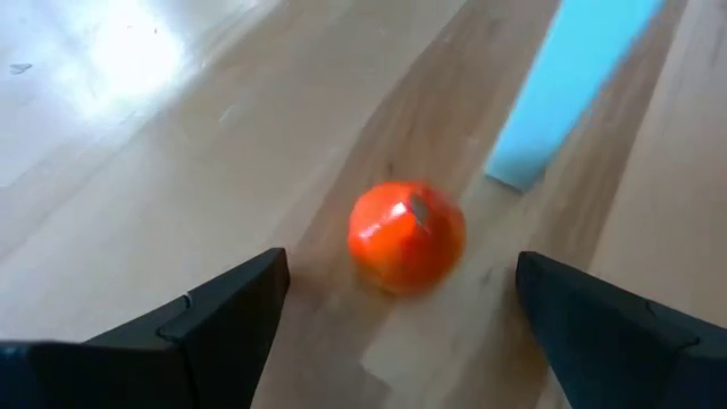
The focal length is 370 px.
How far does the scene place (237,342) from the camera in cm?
7.7

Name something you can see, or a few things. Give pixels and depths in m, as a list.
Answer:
- red fruit (406, 236): 0.089 m

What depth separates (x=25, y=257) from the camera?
0.357 feet

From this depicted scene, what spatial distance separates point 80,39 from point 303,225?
13.1 cm

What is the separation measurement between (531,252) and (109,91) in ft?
0.521

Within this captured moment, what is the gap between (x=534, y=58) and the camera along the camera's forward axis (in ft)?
0.476

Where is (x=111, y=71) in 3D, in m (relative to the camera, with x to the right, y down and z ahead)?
(-0.100, -0.054, 0.144)

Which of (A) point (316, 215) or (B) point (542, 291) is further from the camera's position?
(A) point (316, 215)

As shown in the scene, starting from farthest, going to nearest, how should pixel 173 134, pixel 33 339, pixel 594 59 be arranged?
pixel 173 134
pixel 33 339
pixel 594 59

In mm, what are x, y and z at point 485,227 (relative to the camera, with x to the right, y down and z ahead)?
(37, 6, 112)

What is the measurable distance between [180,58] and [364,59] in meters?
0.074

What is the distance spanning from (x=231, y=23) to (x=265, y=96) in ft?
0.151

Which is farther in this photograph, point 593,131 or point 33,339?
point 593,131

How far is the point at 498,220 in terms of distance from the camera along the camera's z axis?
11.3 cm

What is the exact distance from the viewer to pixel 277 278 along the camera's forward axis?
99 millimetres

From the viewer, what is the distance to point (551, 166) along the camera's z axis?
123 mm

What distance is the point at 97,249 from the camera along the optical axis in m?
0.110

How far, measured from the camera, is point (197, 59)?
14.6 centimetres
